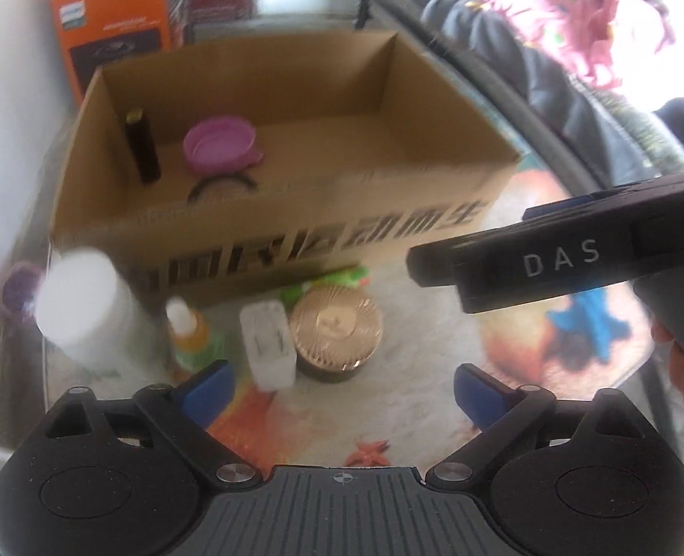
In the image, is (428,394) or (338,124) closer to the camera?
(428,394)

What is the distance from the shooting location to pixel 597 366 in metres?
0.269

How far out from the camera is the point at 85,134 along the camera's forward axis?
20.1 centimetres

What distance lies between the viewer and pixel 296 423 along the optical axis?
0.222 m

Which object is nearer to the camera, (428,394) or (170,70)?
(428,394)

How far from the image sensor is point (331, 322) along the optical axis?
0.705 ft

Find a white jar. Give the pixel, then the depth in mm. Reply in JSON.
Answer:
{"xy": [84, 310], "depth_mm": 134}

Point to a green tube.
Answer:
(346, 278)

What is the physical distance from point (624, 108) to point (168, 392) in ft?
2.144

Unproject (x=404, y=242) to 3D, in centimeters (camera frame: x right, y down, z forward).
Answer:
(4.6, -2.6, 27.1)

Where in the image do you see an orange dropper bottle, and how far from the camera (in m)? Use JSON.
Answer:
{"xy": [189, 332], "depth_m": 0.163}

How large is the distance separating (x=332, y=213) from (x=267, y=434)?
142 mm

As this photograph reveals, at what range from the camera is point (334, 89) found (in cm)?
35.9

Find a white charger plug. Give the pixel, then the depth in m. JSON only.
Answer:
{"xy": [268, 345], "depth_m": 0.198}

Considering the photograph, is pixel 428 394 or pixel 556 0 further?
pixel 556 0

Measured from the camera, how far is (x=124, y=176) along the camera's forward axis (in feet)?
0.965

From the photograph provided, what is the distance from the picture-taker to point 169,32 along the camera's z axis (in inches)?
34.78

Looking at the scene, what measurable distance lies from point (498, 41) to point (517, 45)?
42mm

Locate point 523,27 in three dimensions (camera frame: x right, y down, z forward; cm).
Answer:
(39.5, -55.0, 59.2)

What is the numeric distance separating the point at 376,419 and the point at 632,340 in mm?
287

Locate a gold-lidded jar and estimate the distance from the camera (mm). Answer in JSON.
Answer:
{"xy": [336, 332], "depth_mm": 212}

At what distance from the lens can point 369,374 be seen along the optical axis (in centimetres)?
24.6
